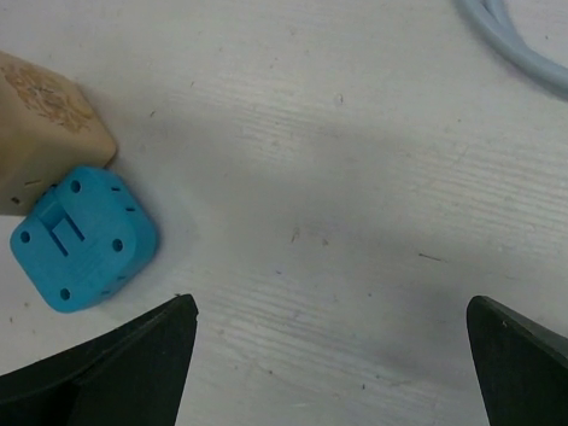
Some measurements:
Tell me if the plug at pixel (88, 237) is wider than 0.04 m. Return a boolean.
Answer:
True
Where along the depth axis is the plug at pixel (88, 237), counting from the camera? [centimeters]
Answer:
It's roughly 22.6 cm from the lens.
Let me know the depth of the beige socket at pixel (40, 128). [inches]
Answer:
Approximately 8.1 in.
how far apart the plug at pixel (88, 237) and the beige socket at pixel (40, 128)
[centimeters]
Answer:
5.2 cm or so.
